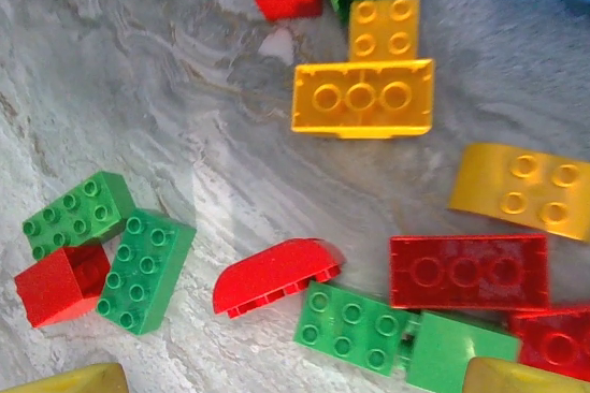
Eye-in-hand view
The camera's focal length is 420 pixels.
**Working up from the photo's lower edge, would the yellow brick located at (549,192) be met sooner than the red lego located at (279,271)?**
no

**Which side of the green brick located at (153,249) is the midpoint between the red lego located at (279,271) and the green brick located at (153,249), right or left?**
right

**To slide the yellow brick located at (549,192) away from the centre of the photo, which side of it should you push on, left or right?**
left

**In a Cartesian frame with y pointing up over the image, would subtracting the y of the yellow brick located at (549,192) from the y of the red lego located at (279,271) give a positive or negative number?**
negative

**To line the red lego located at (279,271) up vertically with the yellow brick located at (549,192) in the picture, must the red lego located at (279,271) slide to the left?**
no

